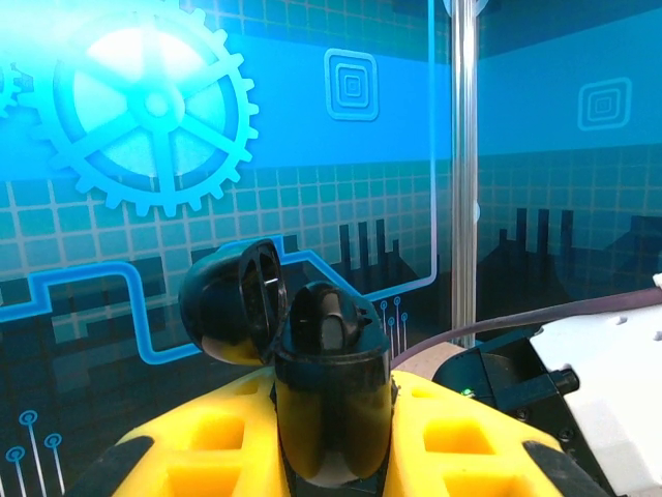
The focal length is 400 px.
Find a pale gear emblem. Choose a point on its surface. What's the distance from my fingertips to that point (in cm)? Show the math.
Where the fingertips would meet: pixel (336, 396), depth: about 9.3 cm
Pale gear emblem: pixel (137, 83), depth: about 51.0 cm
Ahead = object depth - fingertip depth = 51.0 - 9.3 = 41.7 cm
Right of the fingertips: about -24.9 cm
Down from the fingertips: about -24.4 cm
Total distance = sqrt(ahead^2 + right^2 + down^2) = sqrt(41.7^2 + (-24.9)^2 + (-24.4)^2) = 54.4 cm
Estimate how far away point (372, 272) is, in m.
0.775
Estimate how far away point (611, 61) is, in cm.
63.4
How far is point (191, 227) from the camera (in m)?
0.569
